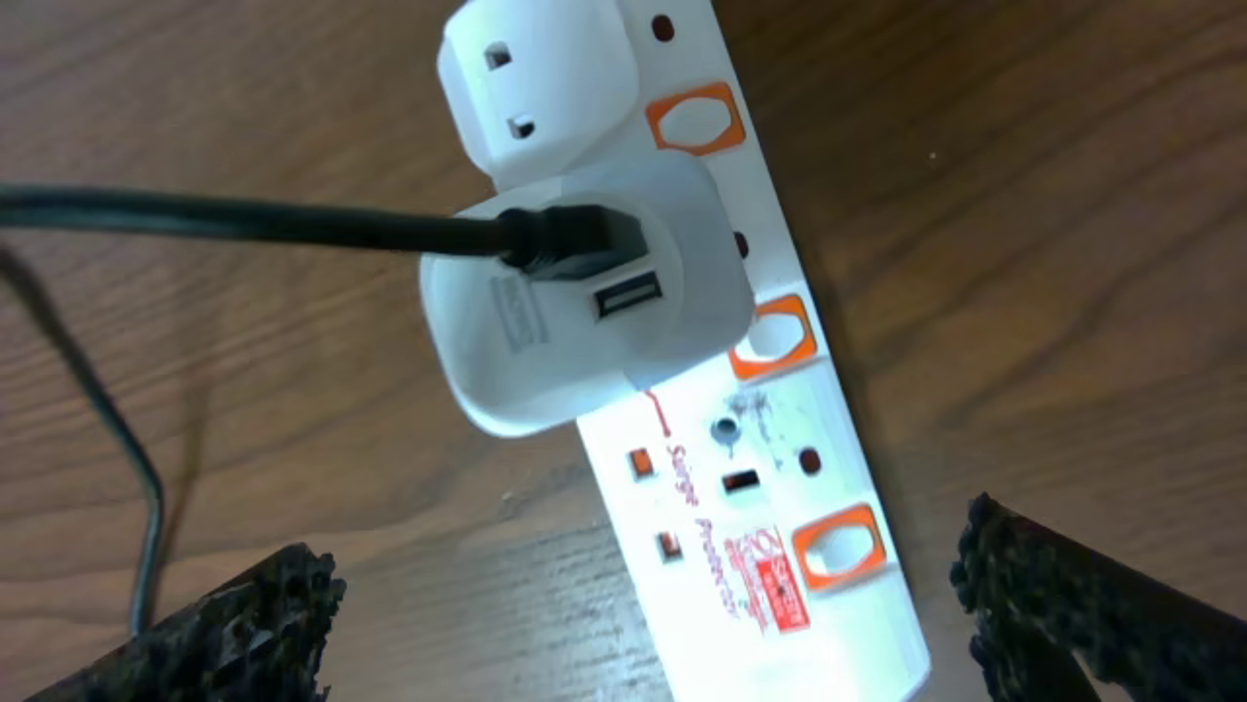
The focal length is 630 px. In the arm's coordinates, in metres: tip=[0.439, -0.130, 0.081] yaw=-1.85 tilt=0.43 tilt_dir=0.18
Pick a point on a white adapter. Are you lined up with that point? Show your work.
White adapter: at (552, 348)
Spot straight below the gripper: (671, 474)
Offset right in the image ≈ -0.020 m
Offset up in the image ≈ 0.033 m
Image right, in the arm's axes = (cos(yaw), sin(yaw)) = (cos(-1.85), sin(-1.85)) = (-0.276, -0.961)
Image up, in the arm's axes = (-sin(yaw), cos(yaw)) = (0.961, -0.276)
Move = offset right · image right + offset up · image up = -0.020 · (-0.276, -0.961) + 0.033 · (0.961, -0.276) = (0.037, 0.010) m
Target = tip + move = (0.439, -0.130) + (0.037, 0.010) = (0.476, -0.120) m
Distance to move = √(0.037² + 0.010²) = 0.038 m
Lined up (within 0.02 m)? 0.038 ≥ 0.02, so no
